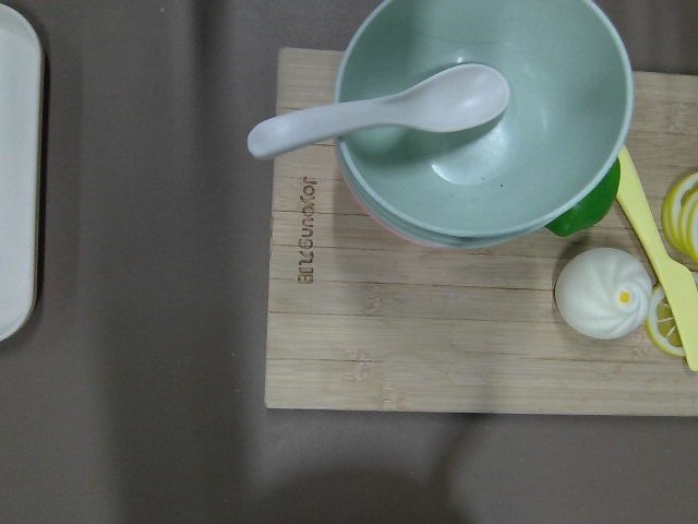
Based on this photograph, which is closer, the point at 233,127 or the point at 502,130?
the point at 502,130

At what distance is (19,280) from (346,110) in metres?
0.253

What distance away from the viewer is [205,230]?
344 mm

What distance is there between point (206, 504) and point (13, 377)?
0.511ft

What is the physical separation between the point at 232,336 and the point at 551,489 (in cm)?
25.1

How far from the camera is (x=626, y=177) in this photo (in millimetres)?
349

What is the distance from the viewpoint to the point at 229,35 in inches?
13.54

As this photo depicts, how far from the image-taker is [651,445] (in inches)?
14.33

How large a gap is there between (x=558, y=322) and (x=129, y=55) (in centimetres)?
34.9

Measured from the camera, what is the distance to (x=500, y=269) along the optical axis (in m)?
0.353

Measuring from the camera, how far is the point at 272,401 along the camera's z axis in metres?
0.344

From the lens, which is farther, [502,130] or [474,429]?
[474,429]

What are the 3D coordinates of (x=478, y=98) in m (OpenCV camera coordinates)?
(0.073, -0.092, 0.287)

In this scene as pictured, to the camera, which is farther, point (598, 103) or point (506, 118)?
point (506, 118)

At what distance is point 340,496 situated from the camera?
35.1 cm

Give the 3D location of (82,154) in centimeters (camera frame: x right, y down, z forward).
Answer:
(-18.0, -7.1, 33.9)

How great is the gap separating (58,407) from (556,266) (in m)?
0.356

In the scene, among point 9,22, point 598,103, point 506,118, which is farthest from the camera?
point 9,22

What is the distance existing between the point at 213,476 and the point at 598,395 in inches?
10.87

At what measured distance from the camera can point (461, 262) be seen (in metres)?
0.351

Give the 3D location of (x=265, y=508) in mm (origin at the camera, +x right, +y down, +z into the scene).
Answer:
(-59, 171, 348)

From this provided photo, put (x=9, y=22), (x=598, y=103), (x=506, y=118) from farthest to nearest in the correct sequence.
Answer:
1. (x=9, y=22)
2. (x=506, y=118)
3. (x=598, y=103)

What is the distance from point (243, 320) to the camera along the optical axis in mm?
346
